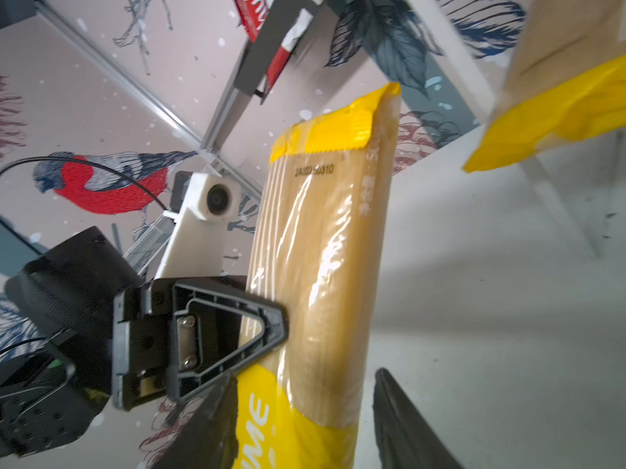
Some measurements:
**Question:** How much further along its pointing direction must the tool tip go to reach the level of the packet at (322, 264)?
A: 33 mm
B: 62 mm
**Answer:** A

**Question:** Sideways move to line up with the packet at (322, 264), please.
**Answer:** 8 mm right.

